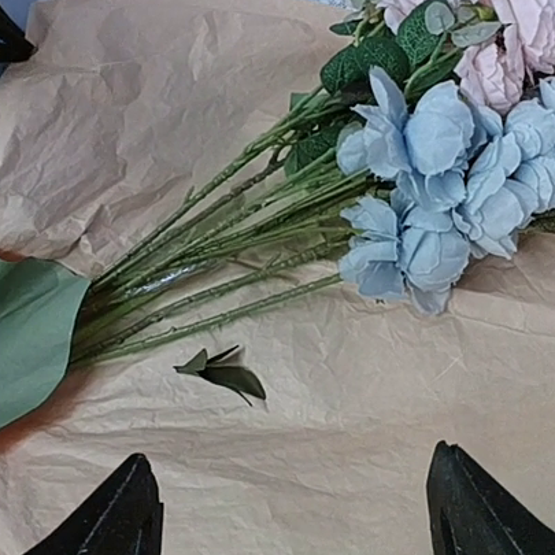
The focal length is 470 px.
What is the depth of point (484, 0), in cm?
22.7
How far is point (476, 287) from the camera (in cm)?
26.1
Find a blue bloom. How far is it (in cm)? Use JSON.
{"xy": [410, 252], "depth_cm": 23.0}
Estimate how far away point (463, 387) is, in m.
0.23
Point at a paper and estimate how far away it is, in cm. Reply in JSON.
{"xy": [156, 71], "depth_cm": 36.1}
